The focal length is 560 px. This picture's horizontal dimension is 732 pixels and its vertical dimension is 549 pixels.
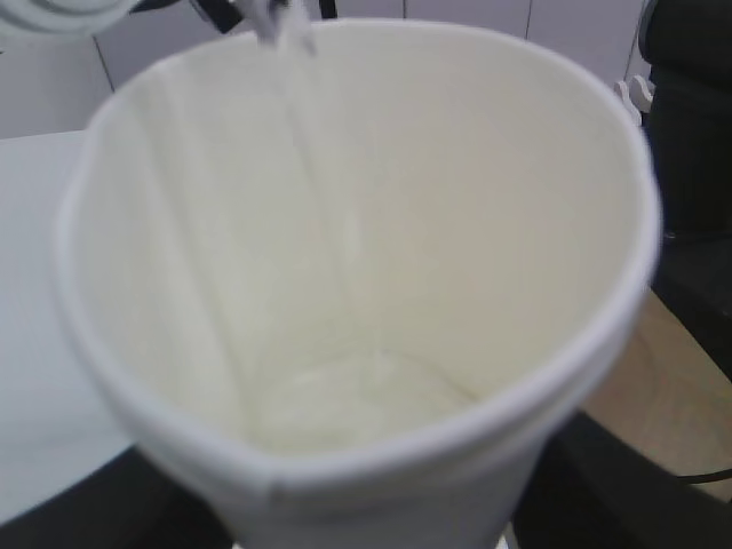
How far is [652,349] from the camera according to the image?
1286 millimetres

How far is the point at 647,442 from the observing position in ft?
3.653

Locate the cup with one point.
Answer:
(366,276)

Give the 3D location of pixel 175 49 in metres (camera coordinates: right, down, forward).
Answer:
(-0.492, -0.532, 1.464)

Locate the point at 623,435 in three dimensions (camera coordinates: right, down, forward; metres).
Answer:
(0.510, 0.355, 1.123)

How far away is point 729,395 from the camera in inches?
46.57

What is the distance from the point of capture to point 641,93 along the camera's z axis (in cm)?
206.5

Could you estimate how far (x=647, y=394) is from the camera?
47.14 inches

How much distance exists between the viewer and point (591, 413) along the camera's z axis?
1.167m

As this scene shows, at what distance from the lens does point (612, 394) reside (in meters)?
1.201

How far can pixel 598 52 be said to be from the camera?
1944 mm

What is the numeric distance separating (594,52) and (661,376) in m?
1.198
